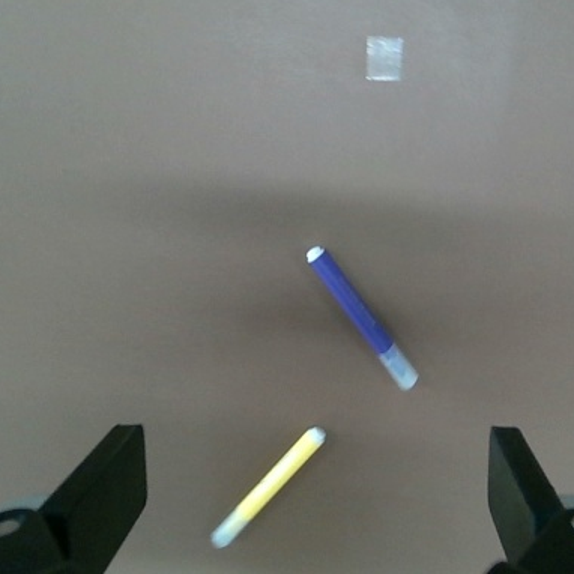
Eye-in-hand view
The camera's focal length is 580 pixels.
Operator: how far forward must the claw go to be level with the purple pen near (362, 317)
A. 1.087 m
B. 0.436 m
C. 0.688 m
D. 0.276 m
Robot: D. 0.276 m
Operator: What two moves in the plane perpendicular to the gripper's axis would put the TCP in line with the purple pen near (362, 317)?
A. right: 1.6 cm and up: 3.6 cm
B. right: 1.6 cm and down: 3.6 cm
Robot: B. right: 1.6 cm and down: 3.6 cm
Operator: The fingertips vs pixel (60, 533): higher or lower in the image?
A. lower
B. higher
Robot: B. higher
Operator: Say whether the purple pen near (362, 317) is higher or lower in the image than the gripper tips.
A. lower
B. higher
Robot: B. higher
